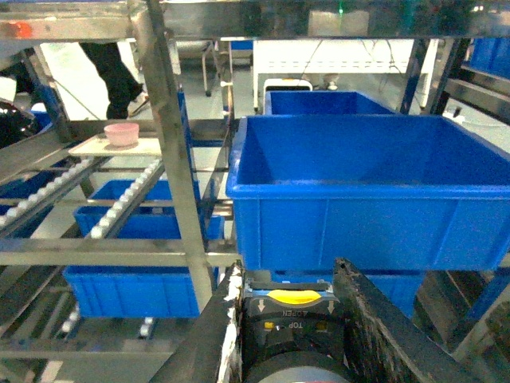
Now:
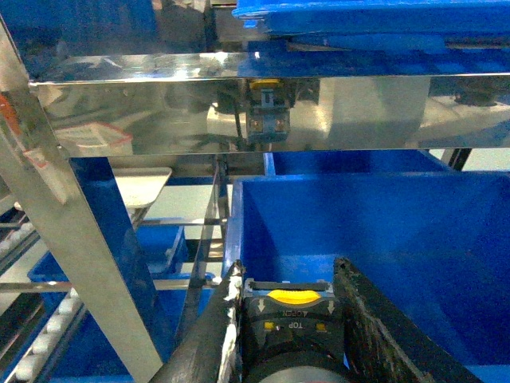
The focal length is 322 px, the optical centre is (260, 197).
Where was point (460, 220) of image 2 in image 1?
[410, 153]
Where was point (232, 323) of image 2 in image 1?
on the gripper
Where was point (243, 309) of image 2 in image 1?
on the gripper
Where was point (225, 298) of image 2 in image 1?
on the gripper
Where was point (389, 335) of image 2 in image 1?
on the gripper
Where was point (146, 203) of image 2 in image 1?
hidden
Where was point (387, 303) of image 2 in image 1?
on the gripper
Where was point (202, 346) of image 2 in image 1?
on the gripper
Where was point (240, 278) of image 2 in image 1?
on the gripper
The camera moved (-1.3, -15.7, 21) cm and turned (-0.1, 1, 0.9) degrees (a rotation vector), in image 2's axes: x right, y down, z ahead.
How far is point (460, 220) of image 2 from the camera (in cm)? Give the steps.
Same point in image 1: (410, 153)
Lens distortion: small
Corrected for the turn = (410, 153) rotated by (0.1, -1, -0.9) degrees = (403, 150)
Disparity in y = 150 - 220 = -70 px
Pixels from centre = 150 - 197 = -47 px
Depth = (focal length * move down - pixels from centre * move ahead) / disparity = (322 * (-15.7) - (-47) * 21) / (-70) = (-5055.4 - (-987)) / (-70) = -4068.4 / (-70) = 58.1 cm
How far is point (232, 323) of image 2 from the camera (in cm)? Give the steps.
Same point in image 1: it moves with the camera, so can't triangulate
Depth by eye ~ 7.1 cm
